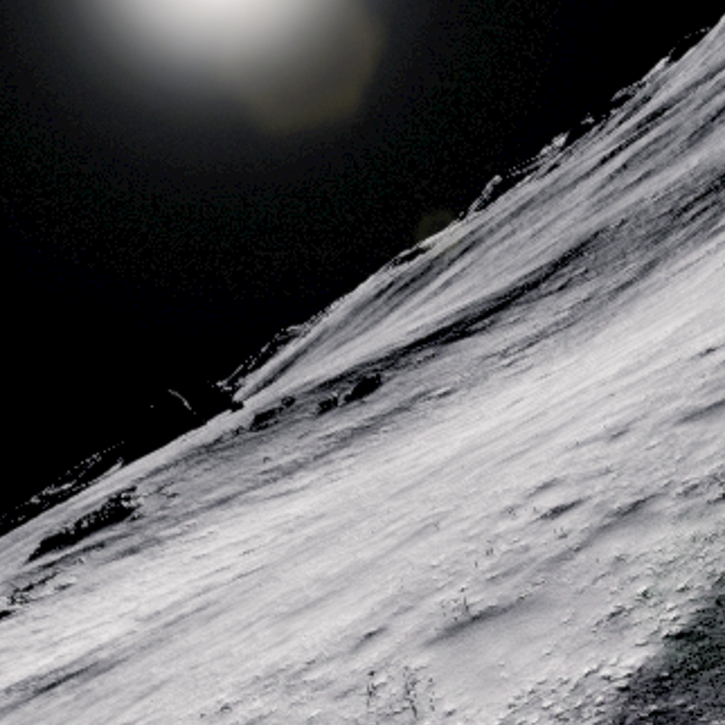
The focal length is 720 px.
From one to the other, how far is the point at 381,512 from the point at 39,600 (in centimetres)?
2007

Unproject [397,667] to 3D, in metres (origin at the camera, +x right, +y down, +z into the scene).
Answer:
(0.36, 2.60, 6.44)

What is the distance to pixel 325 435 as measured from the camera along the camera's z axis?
39.1 meters

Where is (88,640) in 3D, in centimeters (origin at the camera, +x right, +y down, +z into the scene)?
(-610, 641, 1894)

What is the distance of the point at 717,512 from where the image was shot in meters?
5.83

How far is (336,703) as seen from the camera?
21.1 ft

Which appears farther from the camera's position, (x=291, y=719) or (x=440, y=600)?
(x=440, y=600)

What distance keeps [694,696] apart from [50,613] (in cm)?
2574

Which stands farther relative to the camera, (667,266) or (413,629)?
(667,266)

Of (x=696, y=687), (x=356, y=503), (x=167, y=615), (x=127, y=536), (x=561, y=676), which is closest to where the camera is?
(x=696, y=687)

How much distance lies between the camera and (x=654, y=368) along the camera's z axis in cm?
1230

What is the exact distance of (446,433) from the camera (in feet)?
77.6

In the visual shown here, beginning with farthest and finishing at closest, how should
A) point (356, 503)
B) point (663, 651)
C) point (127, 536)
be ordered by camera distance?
point (127, 536) → point (356, 503) → point (663, 651)

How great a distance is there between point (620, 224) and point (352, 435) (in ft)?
86.9

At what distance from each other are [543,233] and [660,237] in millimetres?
34148

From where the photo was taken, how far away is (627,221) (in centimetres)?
4794

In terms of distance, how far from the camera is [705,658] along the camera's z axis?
437cm

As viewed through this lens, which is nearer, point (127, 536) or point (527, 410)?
point (527, 410)

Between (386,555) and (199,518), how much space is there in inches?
904

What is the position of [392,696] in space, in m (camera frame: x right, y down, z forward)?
(0.30, 2.64, 5.99)

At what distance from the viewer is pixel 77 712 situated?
12.1m

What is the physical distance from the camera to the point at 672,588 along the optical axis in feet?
16.8

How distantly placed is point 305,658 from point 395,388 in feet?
115
